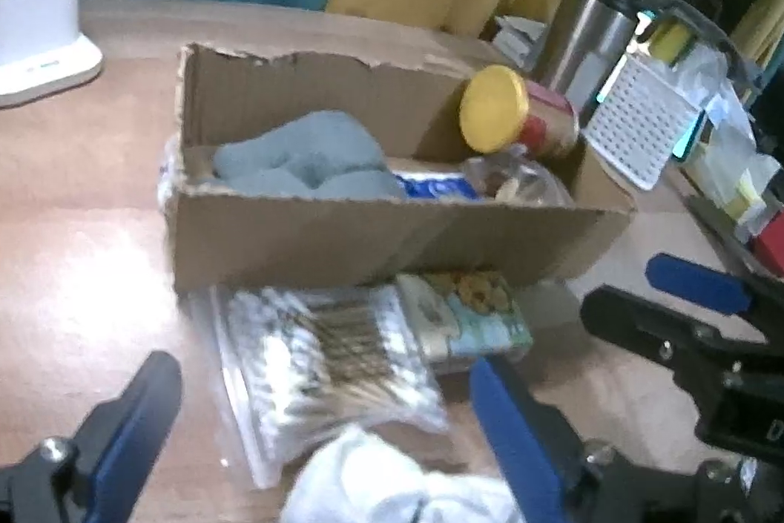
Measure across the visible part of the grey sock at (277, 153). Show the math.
Real size ~ 9.5 cm
Edge pixels: (212, 152), (384, 156)
Apparent size = sqrt((384 - 212)**2 + (156 - 152)**2) = 172 px
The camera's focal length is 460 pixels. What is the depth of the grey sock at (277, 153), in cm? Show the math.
Distance from the camera = focal length * real size / apparent size = 460 * 9.5 / 172 = 25.4 cm
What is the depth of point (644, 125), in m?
0.37
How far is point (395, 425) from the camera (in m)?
0.18
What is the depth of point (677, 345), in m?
0.11
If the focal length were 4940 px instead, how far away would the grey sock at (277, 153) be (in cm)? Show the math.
Distance from the camera = focal length * real size / apparent size = 4940 * 9.5 / 172 = 272.8 cm
